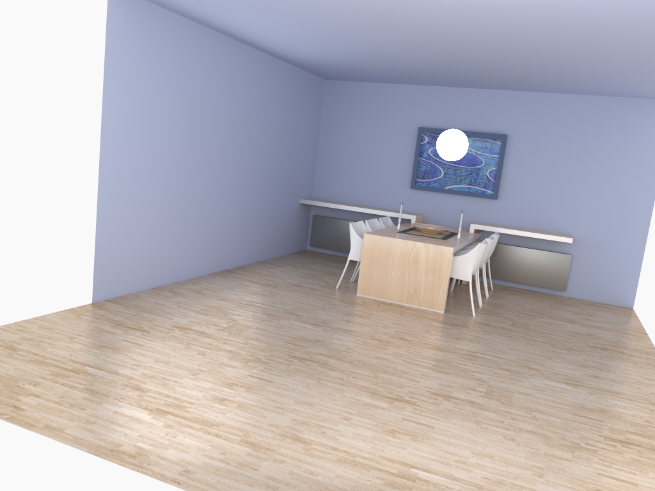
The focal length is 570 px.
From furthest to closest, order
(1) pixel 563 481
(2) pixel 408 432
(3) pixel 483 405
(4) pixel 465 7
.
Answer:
(4) pixel 465 7 > (3) pixel 483 405 > (2) pixel 408 432 > (1) pixel 563 481

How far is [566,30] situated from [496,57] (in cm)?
132

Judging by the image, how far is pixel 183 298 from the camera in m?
5.53

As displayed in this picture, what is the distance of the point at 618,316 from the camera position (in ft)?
22.6

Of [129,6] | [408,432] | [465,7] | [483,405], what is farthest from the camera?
[129,6]

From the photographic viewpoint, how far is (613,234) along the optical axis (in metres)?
7.49

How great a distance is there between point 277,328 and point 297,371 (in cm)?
97

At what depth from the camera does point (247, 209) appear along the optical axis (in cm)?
728

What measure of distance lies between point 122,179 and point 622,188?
20.1 feet

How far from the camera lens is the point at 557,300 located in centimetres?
747

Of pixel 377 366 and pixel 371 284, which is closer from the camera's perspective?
pixel 377 366

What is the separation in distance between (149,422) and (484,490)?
1751 mm

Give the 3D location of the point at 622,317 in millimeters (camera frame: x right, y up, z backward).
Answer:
(3573, -873, -6880)

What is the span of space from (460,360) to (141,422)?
2.61 meters

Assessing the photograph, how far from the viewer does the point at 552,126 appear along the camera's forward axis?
7647 mm

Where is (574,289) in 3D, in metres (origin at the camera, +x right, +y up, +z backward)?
(3.36, -0.60, -7.74)

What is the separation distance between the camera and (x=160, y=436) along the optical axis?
2.90m

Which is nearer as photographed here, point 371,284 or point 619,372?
point 619,372

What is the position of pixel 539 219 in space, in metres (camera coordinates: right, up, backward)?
(2.92, 0.36, -7.82)

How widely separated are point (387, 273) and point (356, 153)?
3.02m

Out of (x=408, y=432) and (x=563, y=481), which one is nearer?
(x=563, y=481)

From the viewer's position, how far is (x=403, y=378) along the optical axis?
4076 mm

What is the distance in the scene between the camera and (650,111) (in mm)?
7194
